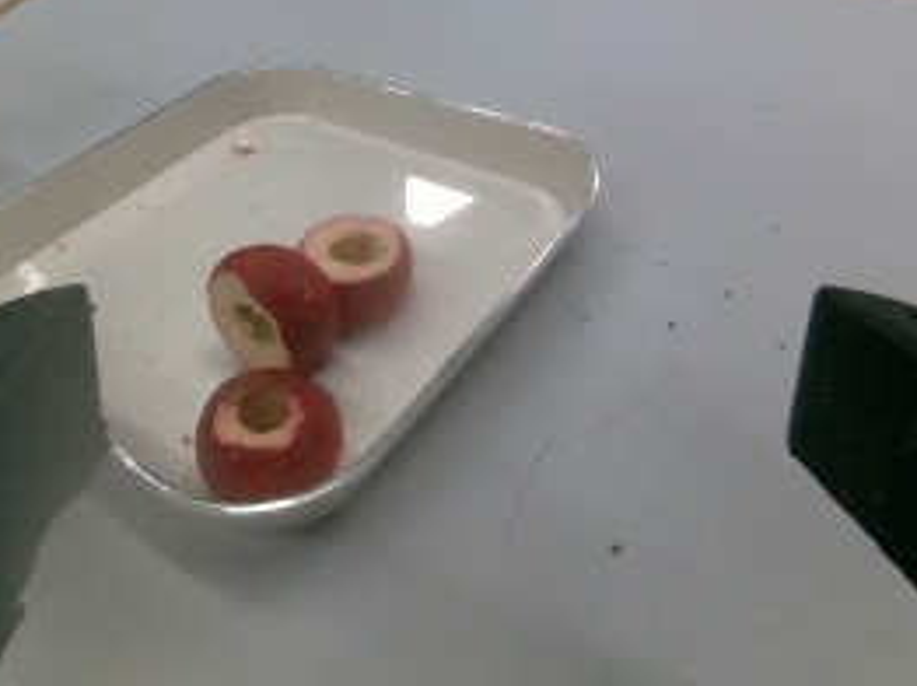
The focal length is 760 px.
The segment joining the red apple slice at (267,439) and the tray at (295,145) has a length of 14.1 cm.
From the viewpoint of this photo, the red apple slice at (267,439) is 14.7 cm away.
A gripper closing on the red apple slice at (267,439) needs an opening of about 2.8 cm.
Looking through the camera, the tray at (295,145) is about 26.6 cm away.
